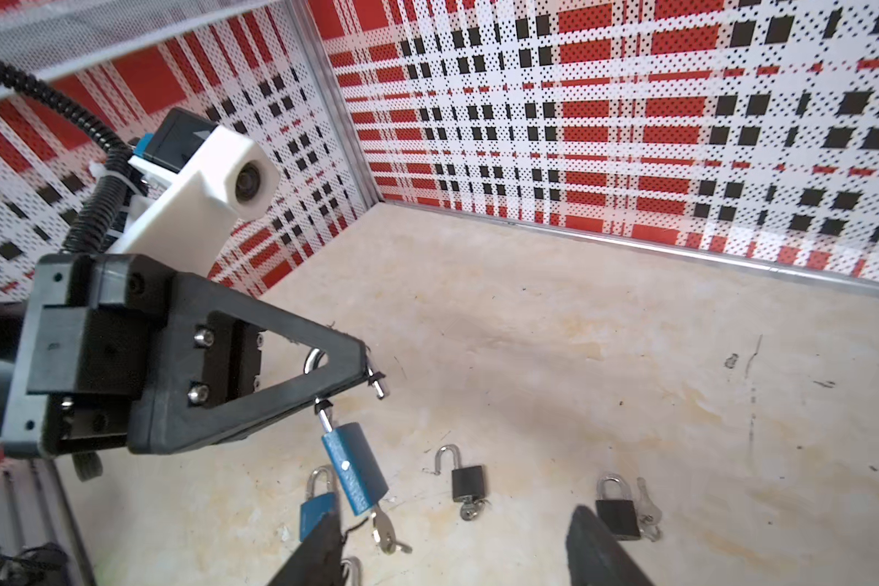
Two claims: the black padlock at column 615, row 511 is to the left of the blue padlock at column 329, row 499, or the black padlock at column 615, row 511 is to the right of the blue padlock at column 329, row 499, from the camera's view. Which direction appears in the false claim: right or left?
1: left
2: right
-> 1
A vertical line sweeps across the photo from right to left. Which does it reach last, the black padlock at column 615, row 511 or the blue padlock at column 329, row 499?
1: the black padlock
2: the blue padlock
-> 2
